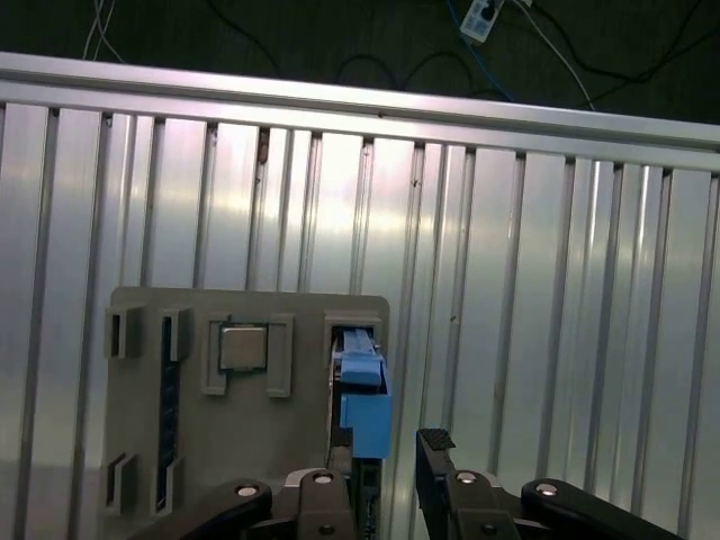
(1) Which is closer to the camera if you compare the blue carrier bracket near (362, 398) and the spot at (372, 350)?
Solution: the blue carrier bracket near (362, 398)
(2) Which is closer to the camera if you compare the spot at (230, 70) and the spot at (702, 331)?
Solution: the spot at (702, 331)
(3) Estimate the camera's range to the spot at (576, 315). Round it.
Solution: around 0.35 meters
